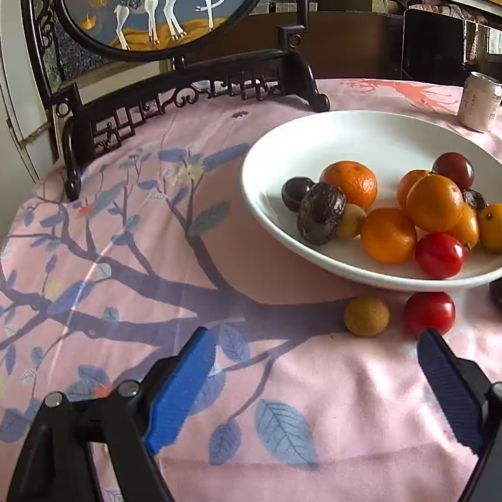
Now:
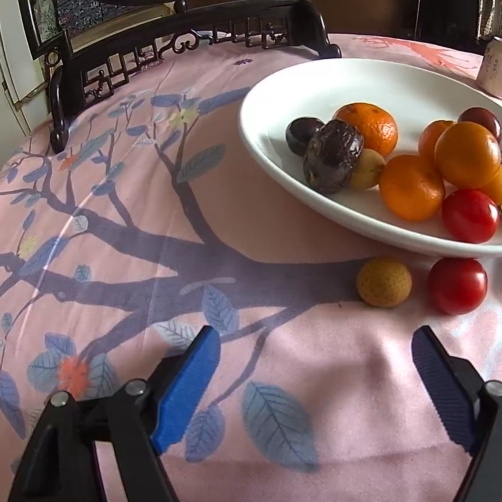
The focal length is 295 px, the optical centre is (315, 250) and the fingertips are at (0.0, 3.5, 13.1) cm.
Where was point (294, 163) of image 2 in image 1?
[290, 218]
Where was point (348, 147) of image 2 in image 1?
[332, 206]
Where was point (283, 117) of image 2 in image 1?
[279, 174]
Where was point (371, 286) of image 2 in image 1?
[355, 320]
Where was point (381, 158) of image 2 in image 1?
[362, 211]
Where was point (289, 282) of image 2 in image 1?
[289, 320]
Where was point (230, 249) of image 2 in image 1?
[240, 294]
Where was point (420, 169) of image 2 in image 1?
[394, 220]
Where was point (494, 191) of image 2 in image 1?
[460, 232]
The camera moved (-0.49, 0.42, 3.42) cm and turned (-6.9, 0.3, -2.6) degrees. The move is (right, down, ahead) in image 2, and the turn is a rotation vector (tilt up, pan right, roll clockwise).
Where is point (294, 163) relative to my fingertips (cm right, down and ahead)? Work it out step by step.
Match in image 1: (290, 218)
Lens distortion: too large to triangulate
Depth: about 18.5 cm
Right of the camera = (x - centre x) * depth / focal length = (294 - 315) * 18.5 / 295 = -1.3 cm
Down from the camera = (y - centre y) * depth / focal length = (163 - 250) * 18.5 / 295 = -5.5 cm
Offset = (right, down, depth) - fingertips = (-1.3, -5.5, 18.5) - (0.0, 3.5, 13.1) = (-1.3, -9.0, 5.4) cm
Between the fingers? no
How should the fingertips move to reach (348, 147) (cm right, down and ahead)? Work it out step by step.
Match in image 1: (332, 206)
Lens distortion: too large to triangulate
Depth: about 14.4 cm
Right of the camera: about 1.7 cm
Down from the camera: about -5.3 cm
Offset = (right, down, depth) - fingertips = (1.7, -5.3, 14.4) - (0.0, 3.5, 13.1) = (1.7, -8.8, 1.3) cm
Between the fingers? no
